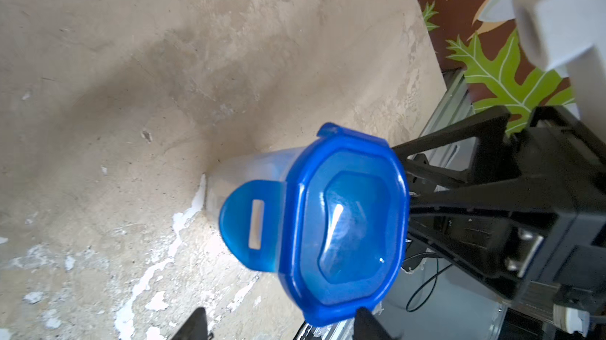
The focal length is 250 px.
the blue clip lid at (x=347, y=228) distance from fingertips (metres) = 0.05
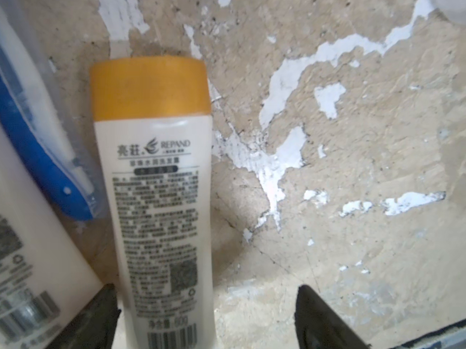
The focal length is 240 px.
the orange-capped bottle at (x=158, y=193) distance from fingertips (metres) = 0.05
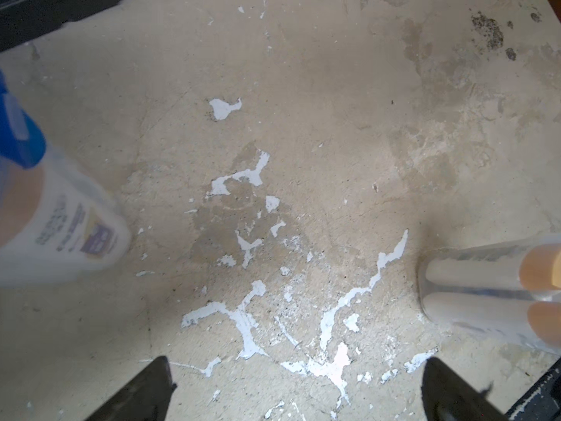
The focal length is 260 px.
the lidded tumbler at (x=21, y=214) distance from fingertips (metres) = 0.12
